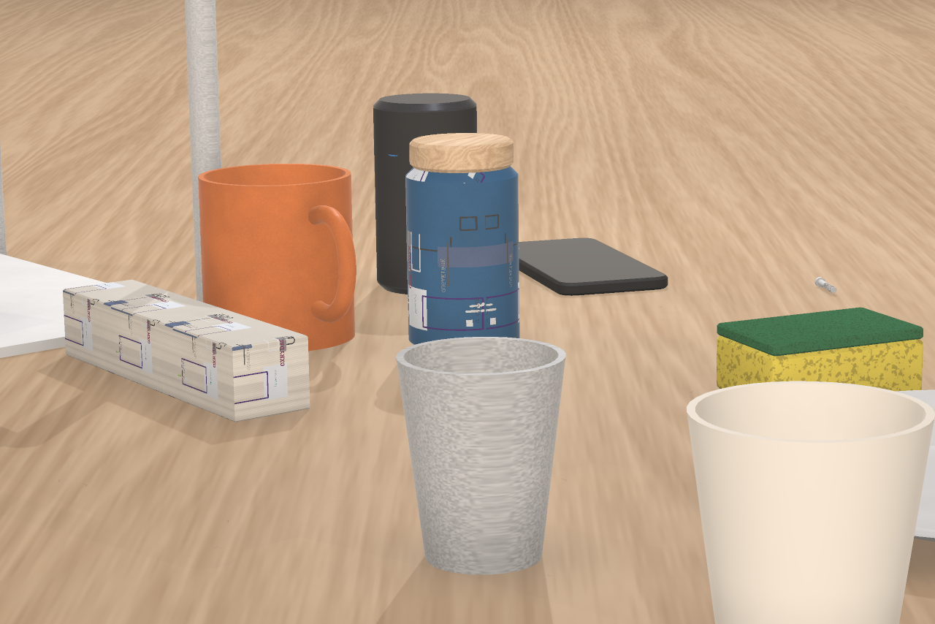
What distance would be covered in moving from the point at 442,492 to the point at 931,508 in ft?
0.719

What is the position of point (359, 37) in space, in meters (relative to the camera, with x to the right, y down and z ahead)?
(-0.155, -0.394, 3.261)

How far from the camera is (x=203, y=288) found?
1313mm

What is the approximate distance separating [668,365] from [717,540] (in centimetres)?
48.0

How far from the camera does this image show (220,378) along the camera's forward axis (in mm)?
1144

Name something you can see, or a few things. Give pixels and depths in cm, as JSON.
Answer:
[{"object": "sponge", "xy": [822, 350], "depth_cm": 114.6}, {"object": "bolt", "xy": [825, 284], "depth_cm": 143.8}]

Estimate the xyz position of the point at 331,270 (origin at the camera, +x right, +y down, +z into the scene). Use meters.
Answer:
(-0.077, -0.024, 1.294)

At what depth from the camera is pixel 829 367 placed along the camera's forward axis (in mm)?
1149

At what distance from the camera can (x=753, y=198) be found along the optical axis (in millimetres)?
1802

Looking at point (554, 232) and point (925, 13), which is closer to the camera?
point (554, 232)

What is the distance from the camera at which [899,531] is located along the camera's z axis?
75.8 cm

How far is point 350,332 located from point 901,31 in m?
2.084

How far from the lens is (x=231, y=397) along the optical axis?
113.7cm

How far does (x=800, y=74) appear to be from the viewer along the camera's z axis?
8.853 feet

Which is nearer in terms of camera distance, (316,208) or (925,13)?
(316,208)

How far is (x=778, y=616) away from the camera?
75.9 cm

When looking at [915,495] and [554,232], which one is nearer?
[915,495]

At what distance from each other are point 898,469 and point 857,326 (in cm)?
43.3
